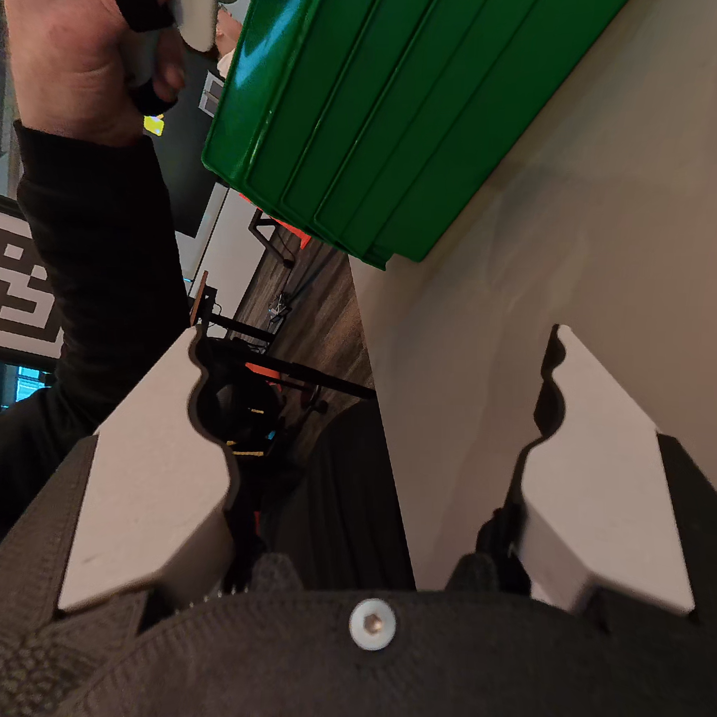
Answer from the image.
Let me know the depth of the surface at x=463, y=361. Use centimeters. -> 25.1cm
How far from the camera would you say the surface at x=140, y=200 is? Use centimeters. -> 30.5cm
distance from camera to the surface at x=203, y=221? Use centimeters. -> 492.8cm
